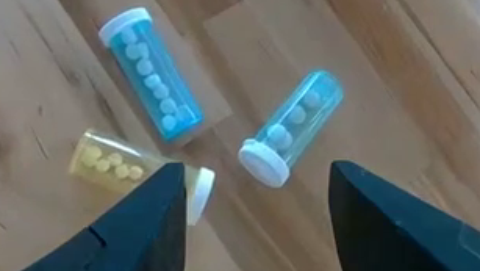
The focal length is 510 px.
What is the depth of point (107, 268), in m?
0.06
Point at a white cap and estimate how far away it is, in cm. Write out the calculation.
Location: (265, 165)
Endpoints: (244, 144), (284, 183)
Size in pixels = √((284 - 244)² + (183 - 144)²) = 56 px
Actual size ≈ 2.7 cm
Depth = focal length × actual size / size in pixels = 510 × 2.7 / 56 = 24.6 cm
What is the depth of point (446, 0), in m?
0.33
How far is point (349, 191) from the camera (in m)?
0.09
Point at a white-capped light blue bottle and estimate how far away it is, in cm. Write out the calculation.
Location: (130, 36)
Endpoints: (119, 14), (183, 133)
Size in pixels = √((183 - 119)² + (133 - 14)²) = 135 px
Actual size ≈ 6.5 cm
Depth = focal length × actual size / size in pixels = 510 × 6.5 / 135 = 24.6 cm
